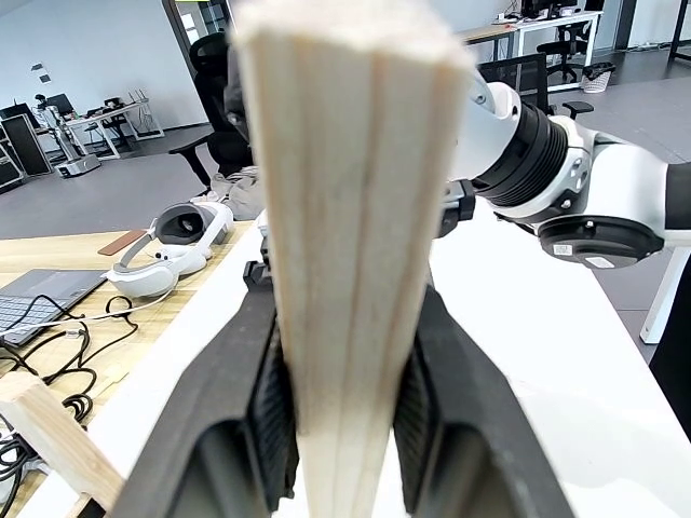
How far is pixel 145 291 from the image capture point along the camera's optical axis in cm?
65.6

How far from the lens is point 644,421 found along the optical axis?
0.326m

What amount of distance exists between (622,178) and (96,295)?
0.925m

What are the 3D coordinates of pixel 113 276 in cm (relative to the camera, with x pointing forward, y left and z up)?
(65.9, 45.9, -1.9)

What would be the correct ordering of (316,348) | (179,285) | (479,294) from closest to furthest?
(316,348)
(479,294)
(179,285)

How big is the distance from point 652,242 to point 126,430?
0.589m

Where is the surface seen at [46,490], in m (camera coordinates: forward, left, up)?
(0.384, 0.354, -0.268)

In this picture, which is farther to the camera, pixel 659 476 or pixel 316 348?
pixel 659 476

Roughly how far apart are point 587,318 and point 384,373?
1.615 feet

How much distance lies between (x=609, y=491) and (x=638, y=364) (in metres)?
0.162

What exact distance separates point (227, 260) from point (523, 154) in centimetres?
65.9

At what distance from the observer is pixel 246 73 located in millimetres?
39

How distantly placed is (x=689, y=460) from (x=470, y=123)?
0.373 meters

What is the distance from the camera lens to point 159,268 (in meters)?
0.648

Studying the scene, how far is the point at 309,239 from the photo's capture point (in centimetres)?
4.9

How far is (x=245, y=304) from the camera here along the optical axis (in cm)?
7.3

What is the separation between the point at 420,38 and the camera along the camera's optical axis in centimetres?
4.1

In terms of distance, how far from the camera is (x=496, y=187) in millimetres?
224

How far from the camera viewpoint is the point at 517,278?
524 mm

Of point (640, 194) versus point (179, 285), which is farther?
point (179, 285)

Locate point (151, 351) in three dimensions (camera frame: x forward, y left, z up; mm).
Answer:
(550, 321, -141)

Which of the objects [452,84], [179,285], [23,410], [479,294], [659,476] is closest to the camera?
[452,84]

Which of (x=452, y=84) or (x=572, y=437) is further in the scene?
(x=572, y=437)
